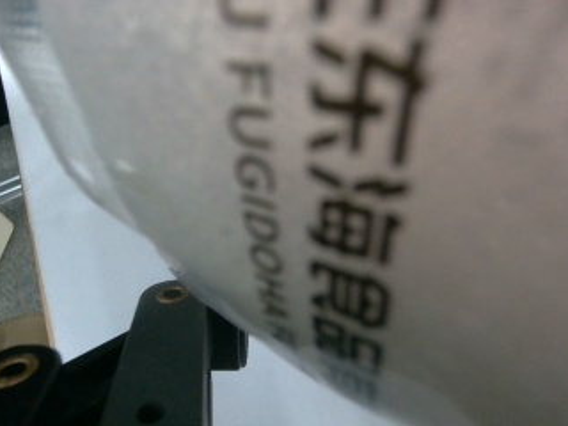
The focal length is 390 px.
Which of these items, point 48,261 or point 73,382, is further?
point 48,261

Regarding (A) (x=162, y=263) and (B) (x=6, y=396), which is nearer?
(B) (x=6, y=396)

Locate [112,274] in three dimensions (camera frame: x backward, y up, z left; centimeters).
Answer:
(-18.1, -2.9, 8.1)

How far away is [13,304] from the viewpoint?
94.1cm

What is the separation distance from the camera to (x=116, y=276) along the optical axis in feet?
0.592

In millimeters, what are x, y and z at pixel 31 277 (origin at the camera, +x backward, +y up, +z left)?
(-975, -167, 651)

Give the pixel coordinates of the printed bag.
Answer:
(437, 178)

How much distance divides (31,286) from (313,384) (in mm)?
1052

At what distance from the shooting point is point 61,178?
0.717 ft

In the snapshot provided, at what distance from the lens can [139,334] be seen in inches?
2.87

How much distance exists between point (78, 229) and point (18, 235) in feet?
3.467

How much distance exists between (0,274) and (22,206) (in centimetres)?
20.7

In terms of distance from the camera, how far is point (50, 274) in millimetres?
185

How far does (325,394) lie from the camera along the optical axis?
0.470 ft

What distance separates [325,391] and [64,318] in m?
0.119

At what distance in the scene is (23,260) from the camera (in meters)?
1.003

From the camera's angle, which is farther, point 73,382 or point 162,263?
point 162,263

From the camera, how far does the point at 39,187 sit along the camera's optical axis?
21.6 centimetres
